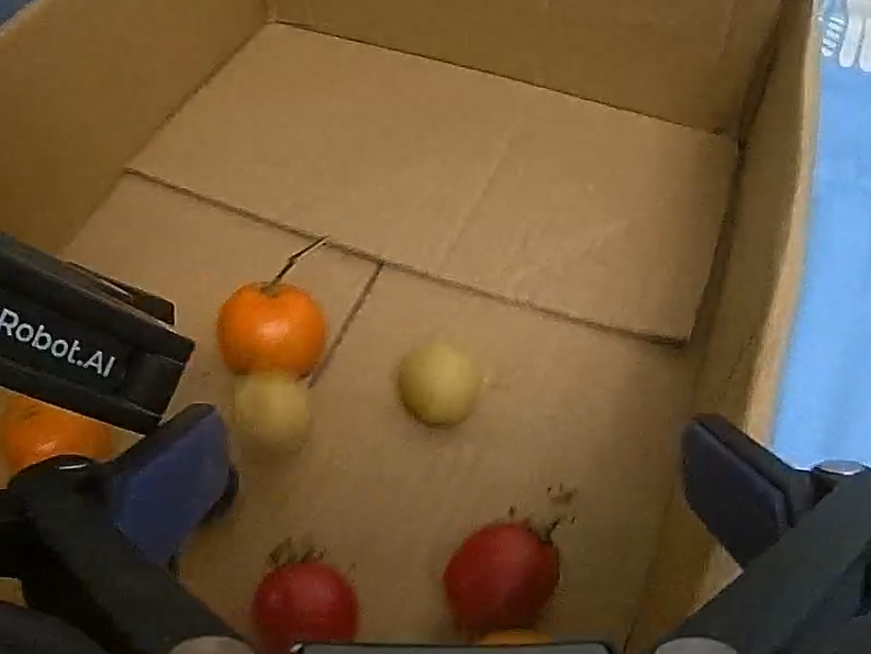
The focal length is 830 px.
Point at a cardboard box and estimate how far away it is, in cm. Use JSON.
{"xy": [539, 122], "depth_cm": 38.9}
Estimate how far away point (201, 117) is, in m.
0.392
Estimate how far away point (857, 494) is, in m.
0.086
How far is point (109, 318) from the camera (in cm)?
14.5
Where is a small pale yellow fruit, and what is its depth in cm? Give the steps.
Position in the image: (436, 380)
Edges: (409, 354), (469, 414)
Apparent size = √((469 − 409)² + (414 − 354)²) = 85 px
True size ≈ 2.9 cm
Depth = focal length × true size ÷ apparent size = 830 × 2.9 ÷ 85 = 28.3 cm
